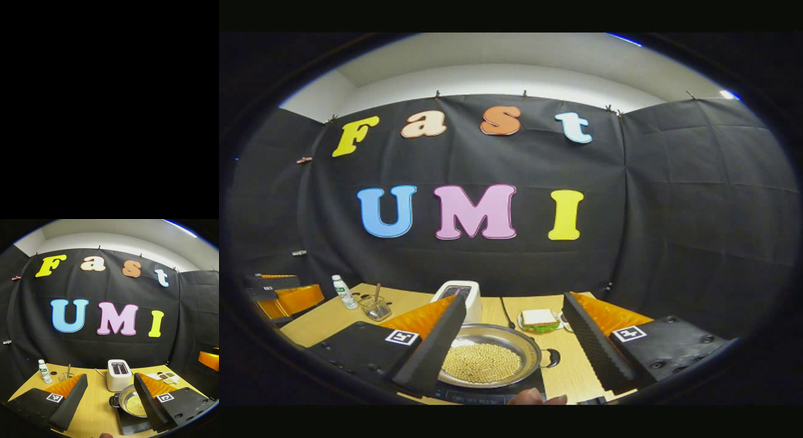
### Identify whichever of the point at (138,274) and the toaster at (118,374) lies farther from the camera.
the point at (138,274)

### What distance separates the toaster at (118,374) from the point at (148,299)?
about 747 millimetres

### How far from the camera would you say the point at (167,389) is?
about 75 millimetres

### How far into the scene is the point at (77,268), counting from the camera?
about 680 millimetres

### How far back from the lens is the point at (148,356)?
about 928 millimetres

### Depth reading at the point at (46,387)?
about 402 millimetres

### what is distance between the point at (46,387) and the point at (167,389)
about 655 millimetres

### What's the distance from my viewpoint to the point at (148,299)?
about 816 millimetres

